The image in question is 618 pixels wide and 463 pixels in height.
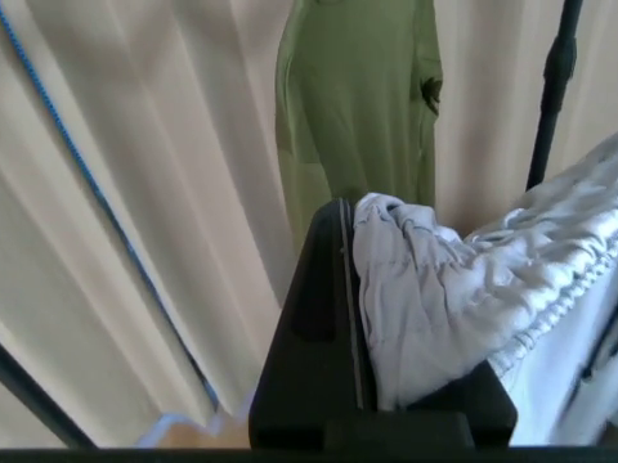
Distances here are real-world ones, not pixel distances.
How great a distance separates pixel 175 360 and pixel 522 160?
2.597ft

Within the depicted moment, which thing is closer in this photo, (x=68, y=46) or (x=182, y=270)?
(x=68, y=46)

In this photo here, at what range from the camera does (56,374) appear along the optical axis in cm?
75.6

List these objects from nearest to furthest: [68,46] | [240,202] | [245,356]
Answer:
1. [68,46]
2. [240,202]
3. [245,356]

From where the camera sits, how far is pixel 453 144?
0.769 m

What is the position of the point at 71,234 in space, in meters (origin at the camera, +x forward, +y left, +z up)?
(0.611, 0.342, -0.004)

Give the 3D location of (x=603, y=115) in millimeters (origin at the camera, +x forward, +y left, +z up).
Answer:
(849, -618, 245)

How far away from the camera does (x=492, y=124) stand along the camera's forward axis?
76.8 cm

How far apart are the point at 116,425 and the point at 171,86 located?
734mm

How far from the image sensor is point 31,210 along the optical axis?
583mm

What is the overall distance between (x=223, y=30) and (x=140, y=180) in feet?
0.790

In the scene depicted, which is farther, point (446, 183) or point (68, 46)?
point (446, 183)

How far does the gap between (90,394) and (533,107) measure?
3.336ft

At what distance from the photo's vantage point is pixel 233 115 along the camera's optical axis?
60.5 centimetres

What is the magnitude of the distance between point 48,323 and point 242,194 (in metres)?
0.395

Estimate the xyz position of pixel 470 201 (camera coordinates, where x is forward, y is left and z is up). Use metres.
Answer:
(0.870, -0.340, 0.064)

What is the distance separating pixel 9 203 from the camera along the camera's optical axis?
1.899 feet

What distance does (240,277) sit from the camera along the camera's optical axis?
0.764m

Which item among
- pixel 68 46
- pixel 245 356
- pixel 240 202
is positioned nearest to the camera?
pixel 68 46

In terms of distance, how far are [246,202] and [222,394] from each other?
0.493 meters

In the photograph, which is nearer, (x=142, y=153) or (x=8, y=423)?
(x=142, y=153)

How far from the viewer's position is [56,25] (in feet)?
1.581

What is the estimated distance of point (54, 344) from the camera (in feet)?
2.397
